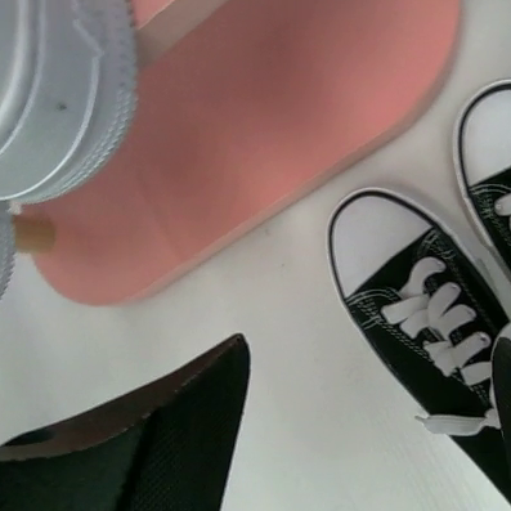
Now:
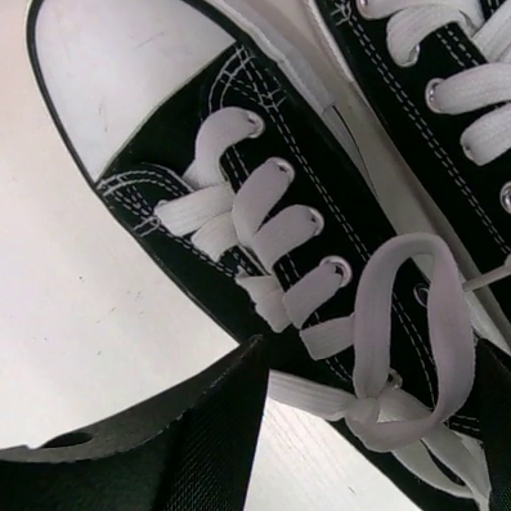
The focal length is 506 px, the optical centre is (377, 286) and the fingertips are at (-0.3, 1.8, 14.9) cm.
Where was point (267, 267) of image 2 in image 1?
[444, 336]
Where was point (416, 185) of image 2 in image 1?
out of view
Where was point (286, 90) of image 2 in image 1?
[456, 250]
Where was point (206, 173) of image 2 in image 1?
[413, 289]
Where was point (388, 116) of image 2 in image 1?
out of view
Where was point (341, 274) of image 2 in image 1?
[484, 341]
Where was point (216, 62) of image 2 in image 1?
[422, 236]
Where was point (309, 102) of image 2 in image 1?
[467, 256]
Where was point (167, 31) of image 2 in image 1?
[399, 223]
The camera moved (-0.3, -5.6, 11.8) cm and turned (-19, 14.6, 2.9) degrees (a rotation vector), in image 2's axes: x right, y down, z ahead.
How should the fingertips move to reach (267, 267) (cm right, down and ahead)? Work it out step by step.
In image 1: (444, 336)
Lens distortion: small
Without the rotation = (444, 336) rotated by (19, -14.6, -2.9) degrees = (311, 165)
Shift in y = 165 − 267 = -102 px
Pixels from centre = 165 − 286 = -121 px
Depth = (focal length × move down − pixels from centre × move ahead) ÷ shift = (506 × (-5.6) − (-121) × 11.8) ÷ (-102) = (-2833.6 − (-1427.8)) ÷ (-102) = -1405.8 ÷ (-102) = 13.8 cm
Right of the camera = (x − centre x) × depth ÷ focal length = (267 − 377) × 13.8 ÷ 506 = -3.0 cm
Down from the camera = (y − centre y) × depth ÷ focal length = (267 − 286) × 13.8 ÷ 506 = -0.5 cm
From the fingertips = (right, down, depth) − fingertips = (-3.0, -0.5, 13.8) − (-0.3, 1.8, 14.9) = (-2.7, -2.3, -1.1) cm
Between the fingers? no
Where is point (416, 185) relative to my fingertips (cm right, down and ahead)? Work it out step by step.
In image 1: out of view, so can't triangulate
Depth ≈ 19.3 cm
Right of the camera = (x − centre x) × depth ÷ focal length = (416 − 377) × 19.3 ÷ 506 = 1.5 cm
Down from the camera = (y − centre y) × depth ÷ focal length = (185 − 286) × 19.3 ÷ 506 = -3.9 cm
From the fingertips = (right, down, depth) − fingertips = (1.5, -3.9, 19.3) − (-0.3, 1.8, 14.9) = (1.8, -5.7, 4.4) cm
Between the fingers? no
